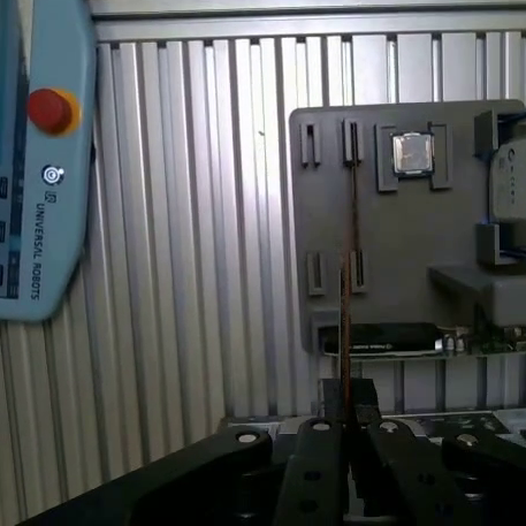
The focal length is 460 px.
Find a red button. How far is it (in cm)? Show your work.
Location: (48, 111)
Edges: (35, 124), (62, 97)
Size in pixels = √((62 − 35)² + (124 − 97)²) = 38 px
Real size ≈ 2.9 cm
Distance = focal length × real size ÷ size in pixels = 460 × 2.9 ÷ 38 = 35.1 cm
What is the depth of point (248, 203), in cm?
40.2
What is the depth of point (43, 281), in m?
0.370
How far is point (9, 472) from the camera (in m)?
0.421
